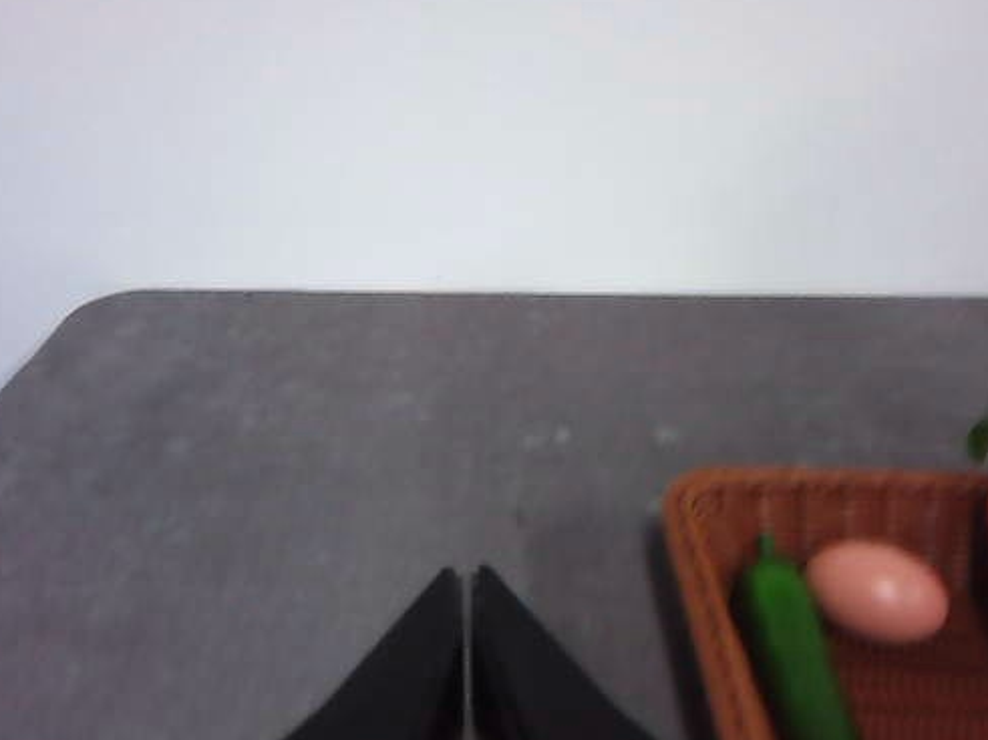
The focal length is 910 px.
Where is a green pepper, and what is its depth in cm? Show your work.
Position in the image: (801, 674)
Endpoints: (773, 719), (843, 689)
Span in the image = sqrt((843 - 773)^2 + (719 - 689)^2) = 76 px
Real span: about 3.1 cm
Depth = focal length * real span / span in the image = 910 * 3.1 / 76 = 37.1 cm
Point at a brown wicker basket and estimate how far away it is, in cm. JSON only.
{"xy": [705, 634], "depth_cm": 36.1}
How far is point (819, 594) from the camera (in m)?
0.426
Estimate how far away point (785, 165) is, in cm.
74.2
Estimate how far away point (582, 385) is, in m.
0.664
